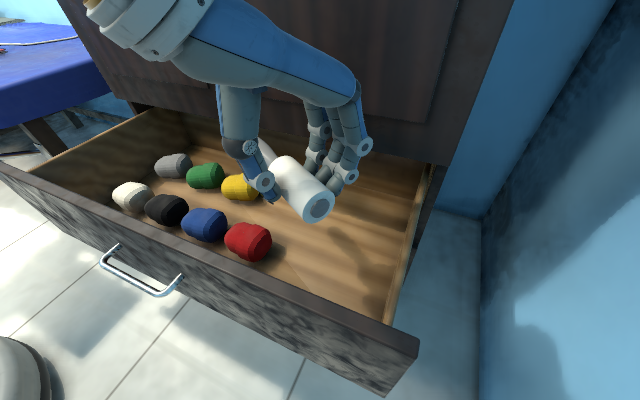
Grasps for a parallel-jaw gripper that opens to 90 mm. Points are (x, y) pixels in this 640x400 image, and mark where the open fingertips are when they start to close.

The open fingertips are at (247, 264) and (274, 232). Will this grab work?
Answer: Yes

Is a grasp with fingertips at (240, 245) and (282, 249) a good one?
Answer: No

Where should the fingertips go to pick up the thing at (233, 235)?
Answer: [[244, 264], [274, 231]]

